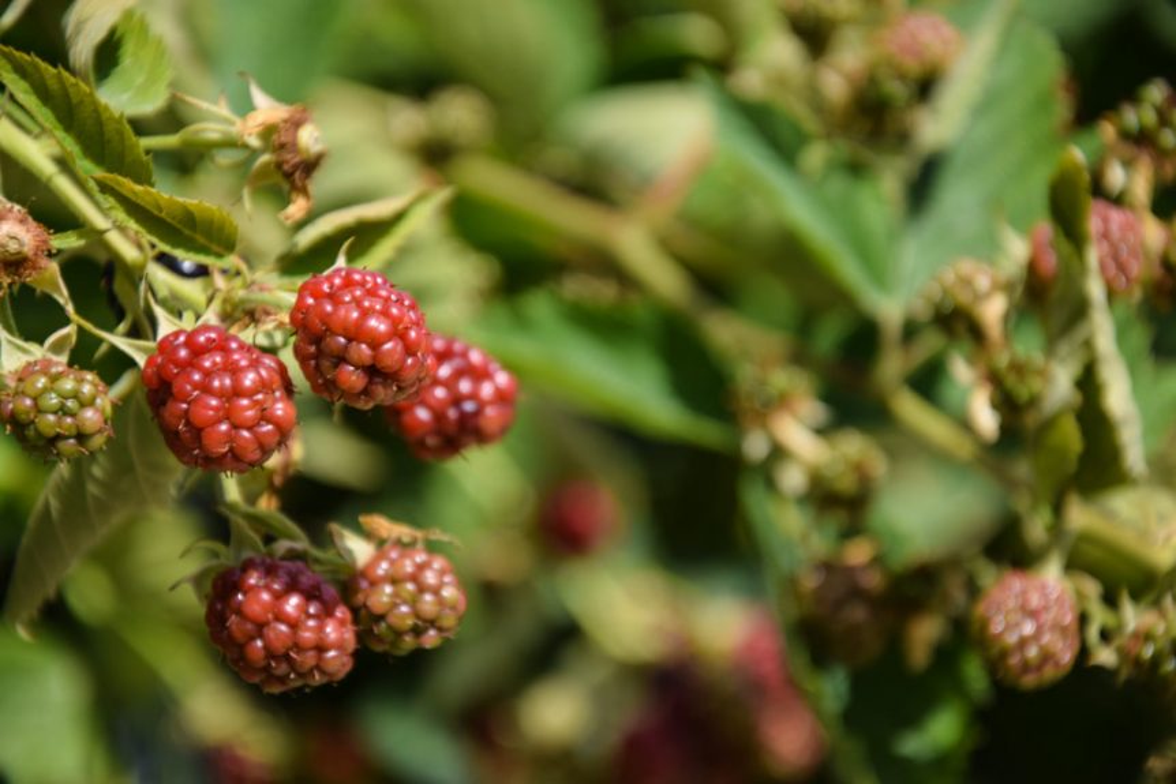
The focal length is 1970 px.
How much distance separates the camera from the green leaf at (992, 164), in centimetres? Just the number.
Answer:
35.1
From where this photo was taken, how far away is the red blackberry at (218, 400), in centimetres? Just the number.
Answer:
22.5
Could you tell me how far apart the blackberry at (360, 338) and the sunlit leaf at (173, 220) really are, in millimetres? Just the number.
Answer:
30
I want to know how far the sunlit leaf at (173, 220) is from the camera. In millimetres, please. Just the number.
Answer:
239
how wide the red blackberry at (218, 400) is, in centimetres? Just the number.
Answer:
1.8
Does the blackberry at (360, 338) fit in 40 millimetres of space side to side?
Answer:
Yes.
